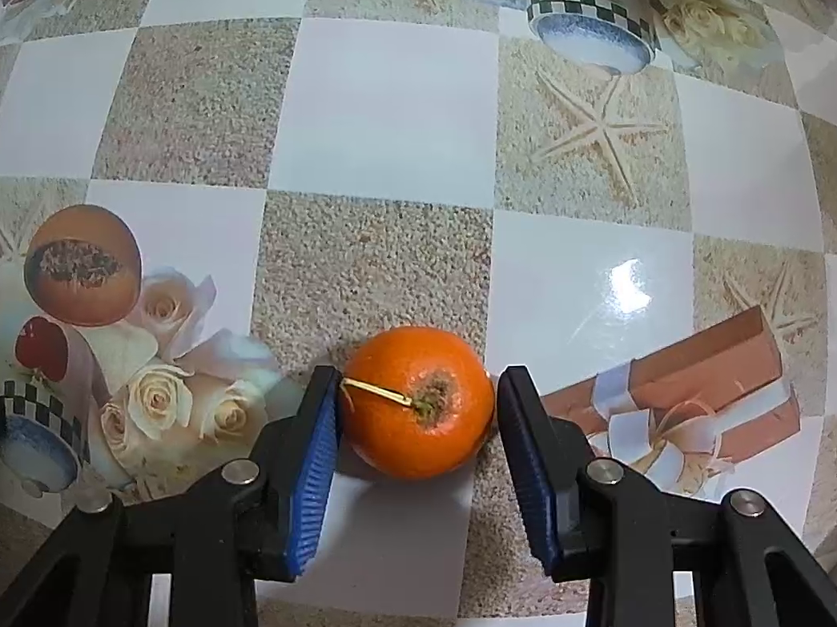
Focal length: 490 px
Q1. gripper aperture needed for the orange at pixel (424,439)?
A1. 0.034 meters

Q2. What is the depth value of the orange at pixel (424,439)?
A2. 0.101 meters

